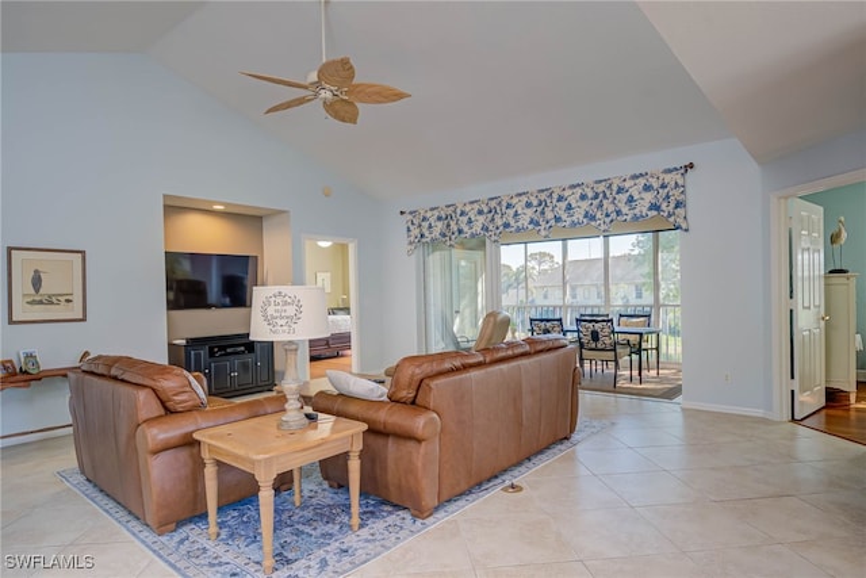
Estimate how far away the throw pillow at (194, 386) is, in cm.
277.1
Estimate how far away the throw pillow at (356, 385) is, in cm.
293.8
